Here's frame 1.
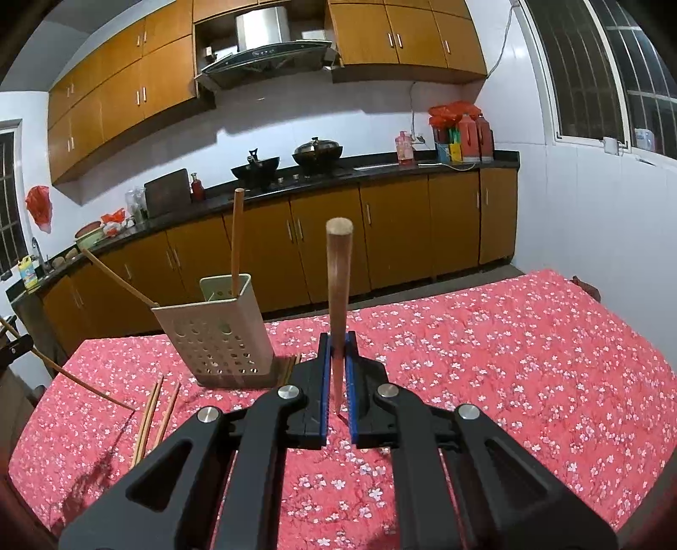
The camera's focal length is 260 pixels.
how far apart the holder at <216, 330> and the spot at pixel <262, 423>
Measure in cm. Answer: 24.3 centimetres.
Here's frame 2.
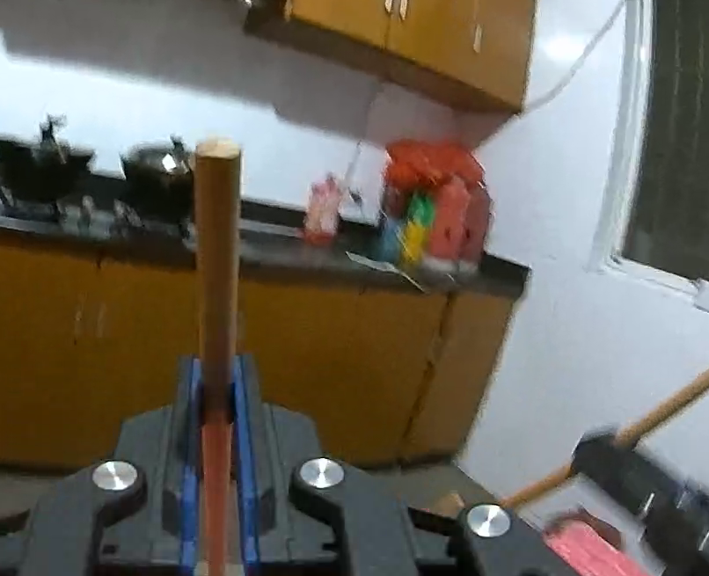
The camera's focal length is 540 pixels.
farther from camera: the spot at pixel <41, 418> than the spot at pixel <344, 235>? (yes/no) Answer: No.
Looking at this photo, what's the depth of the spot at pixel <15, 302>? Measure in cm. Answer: 112.3 centimetres.
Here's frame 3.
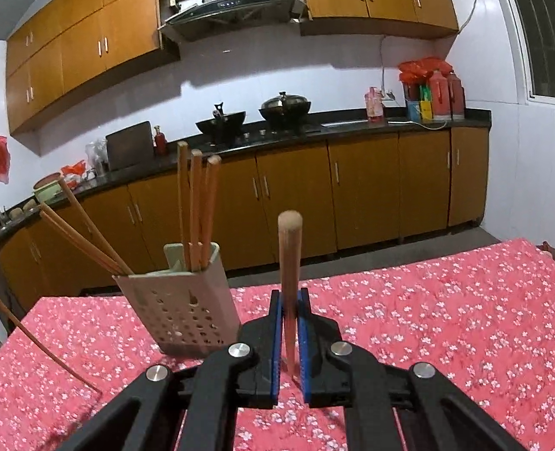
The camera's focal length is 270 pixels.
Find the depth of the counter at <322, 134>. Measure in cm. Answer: 129.7 centimetres.
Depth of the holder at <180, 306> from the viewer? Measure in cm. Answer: 28.0 centimetres.
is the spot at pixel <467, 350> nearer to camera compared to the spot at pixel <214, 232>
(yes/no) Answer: Yes.
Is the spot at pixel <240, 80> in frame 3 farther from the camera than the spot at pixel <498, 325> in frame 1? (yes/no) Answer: Yes.
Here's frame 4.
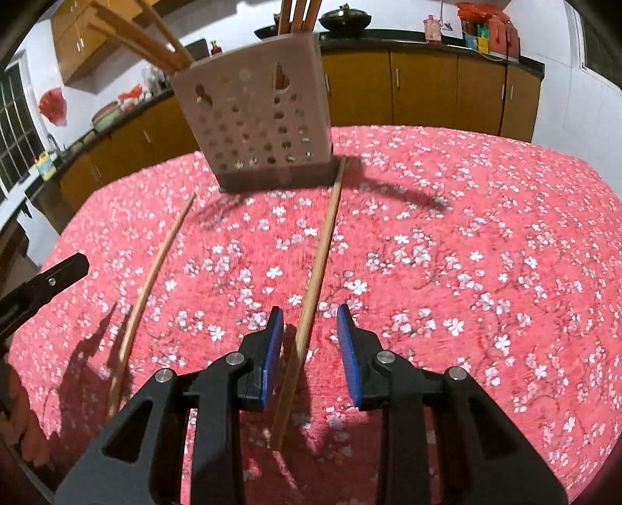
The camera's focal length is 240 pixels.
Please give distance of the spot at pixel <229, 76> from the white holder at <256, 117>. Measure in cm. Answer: 4.4 centimetres.
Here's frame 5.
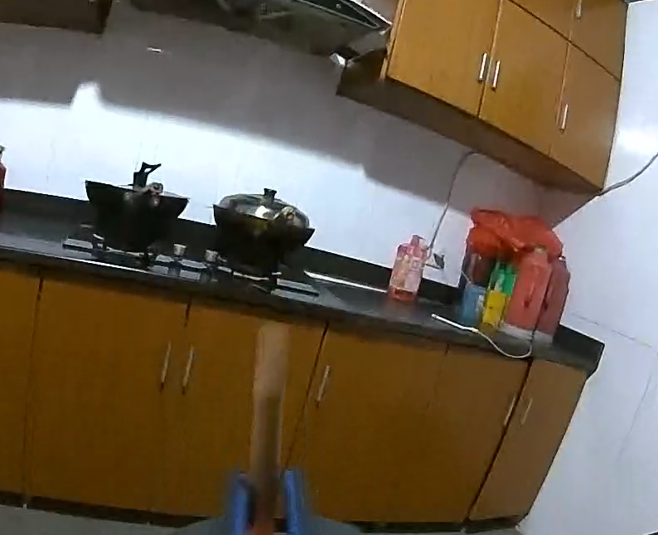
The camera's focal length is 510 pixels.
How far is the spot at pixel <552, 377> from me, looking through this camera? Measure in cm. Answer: 172.6 centimetres.
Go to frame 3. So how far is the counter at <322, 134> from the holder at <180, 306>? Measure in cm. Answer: 120.7 centimetres.
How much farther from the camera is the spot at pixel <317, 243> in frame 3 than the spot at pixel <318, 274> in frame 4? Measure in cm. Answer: 139.0 centimetres.
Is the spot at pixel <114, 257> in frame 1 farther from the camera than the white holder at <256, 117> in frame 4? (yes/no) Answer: Yes.
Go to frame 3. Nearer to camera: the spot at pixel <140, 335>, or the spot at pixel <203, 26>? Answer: The spot at pixel <140, 335>.
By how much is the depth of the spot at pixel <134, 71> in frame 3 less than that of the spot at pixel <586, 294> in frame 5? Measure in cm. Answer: 48.2 centimetres.
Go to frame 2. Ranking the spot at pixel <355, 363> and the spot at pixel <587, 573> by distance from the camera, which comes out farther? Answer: The spot at pixel <355, 363>.
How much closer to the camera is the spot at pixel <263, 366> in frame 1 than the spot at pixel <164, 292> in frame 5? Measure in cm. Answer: 89.3 centimetres.
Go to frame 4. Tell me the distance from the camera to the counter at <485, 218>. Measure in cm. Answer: 16.4 centimetres.
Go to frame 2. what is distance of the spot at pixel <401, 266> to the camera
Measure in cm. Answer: 188.7 centimetres.
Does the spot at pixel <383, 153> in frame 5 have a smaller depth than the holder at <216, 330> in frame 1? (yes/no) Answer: No.
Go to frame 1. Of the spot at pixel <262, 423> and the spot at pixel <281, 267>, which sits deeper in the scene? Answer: The spot at pixel <281, 267>.
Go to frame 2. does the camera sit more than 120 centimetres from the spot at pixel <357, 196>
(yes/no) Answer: Yes.
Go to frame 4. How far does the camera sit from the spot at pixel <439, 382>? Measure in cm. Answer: 6.4 centimetres.
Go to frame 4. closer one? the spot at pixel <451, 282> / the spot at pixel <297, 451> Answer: The spot at pixel <297, 451>.
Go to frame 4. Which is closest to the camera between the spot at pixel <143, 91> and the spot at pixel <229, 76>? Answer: The spot at pixel <229, 76>.
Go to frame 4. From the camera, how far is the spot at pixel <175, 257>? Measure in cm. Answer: 19.2 centimetres.
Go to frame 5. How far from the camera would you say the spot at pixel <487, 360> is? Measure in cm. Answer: 159.2 centimetres.
